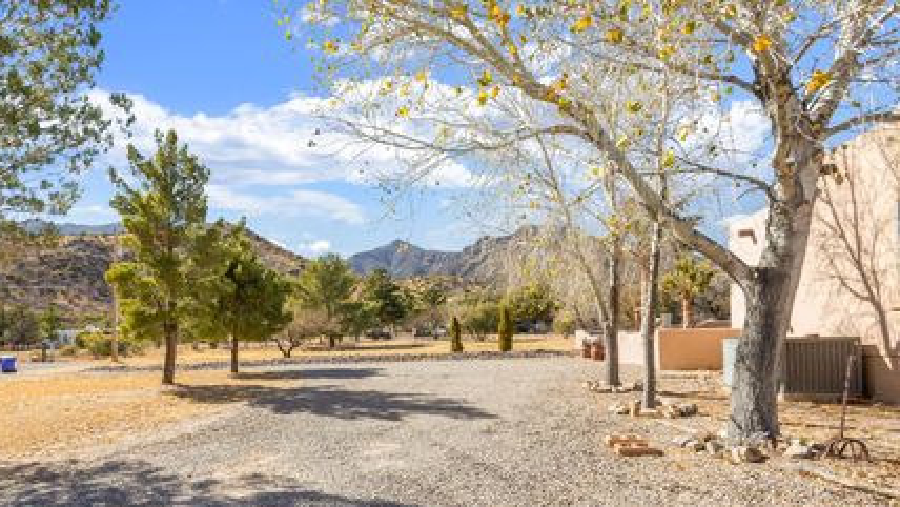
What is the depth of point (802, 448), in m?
6.867
